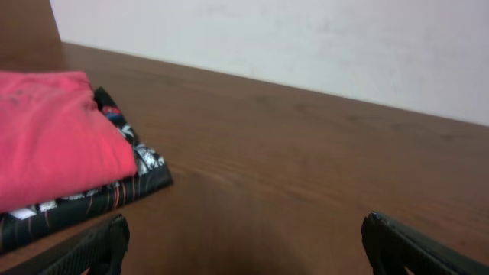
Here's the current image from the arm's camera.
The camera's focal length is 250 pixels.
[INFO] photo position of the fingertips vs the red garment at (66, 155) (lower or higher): lower
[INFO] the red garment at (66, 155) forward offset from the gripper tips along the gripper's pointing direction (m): 0.123
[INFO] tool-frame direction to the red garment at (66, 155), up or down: down
